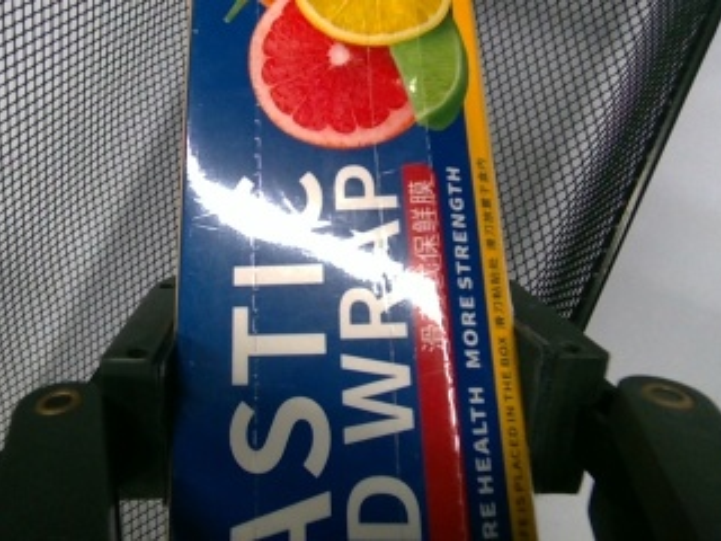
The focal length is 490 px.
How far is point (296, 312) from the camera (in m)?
0.074
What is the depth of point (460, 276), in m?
0.075
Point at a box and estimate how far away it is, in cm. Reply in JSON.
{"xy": [352, 438], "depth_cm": 7.0}
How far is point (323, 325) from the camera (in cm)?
7.3
